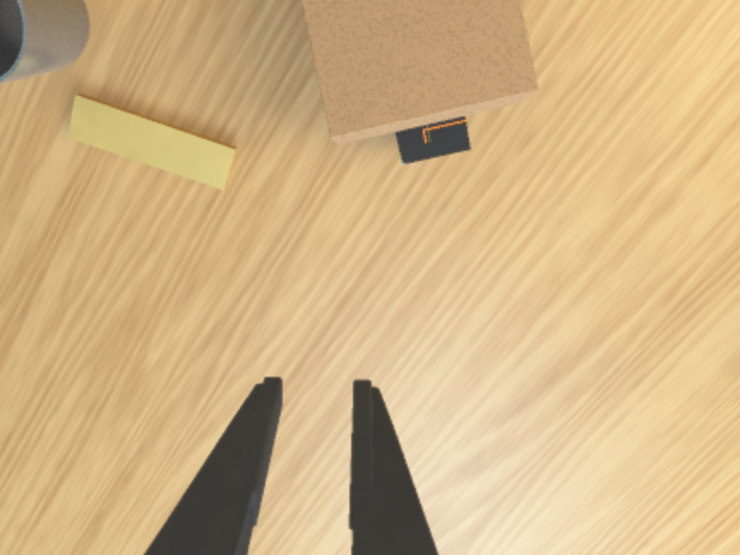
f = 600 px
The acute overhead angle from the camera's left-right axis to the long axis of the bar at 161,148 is 20 deg.
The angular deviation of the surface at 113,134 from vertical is 90 deg.
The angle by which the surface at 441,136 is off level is 0 deg.
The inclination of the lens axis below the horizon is 66 deg.
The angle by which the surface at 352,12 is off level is 17 deg.
